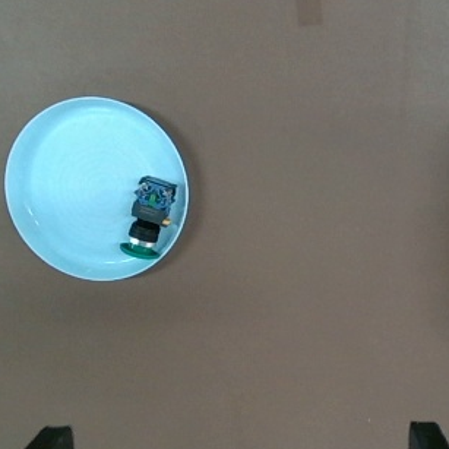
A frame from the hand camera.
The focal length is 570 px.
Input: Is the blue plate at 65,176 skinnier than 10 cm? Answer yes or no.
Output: no
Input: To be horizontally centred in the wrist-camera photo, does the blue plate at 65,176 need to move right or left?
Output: right
